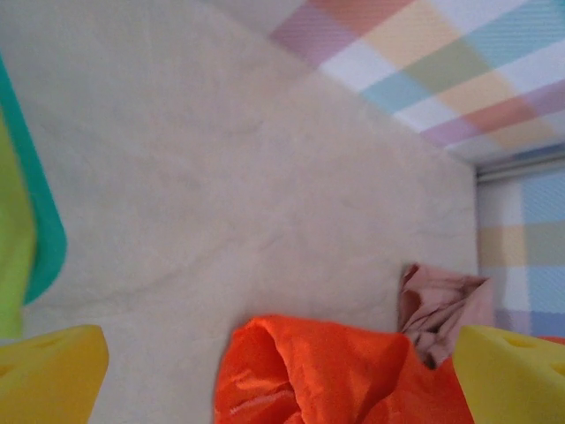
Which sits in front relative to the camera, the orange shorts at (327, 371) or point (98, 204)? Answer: point (98, 204)
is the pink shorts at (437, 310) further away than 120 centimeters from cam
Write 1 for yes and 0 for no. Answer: 0
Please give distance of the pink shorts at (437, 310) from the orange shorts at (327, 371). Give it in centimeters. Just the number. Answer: 28.4
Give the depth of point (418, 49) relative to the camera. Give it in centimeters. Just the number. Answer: 44.4
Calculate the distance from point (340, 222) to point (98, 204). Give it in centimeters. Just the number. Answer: 30.6
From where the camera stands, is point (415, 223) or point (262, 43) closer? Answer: point (262, 43)
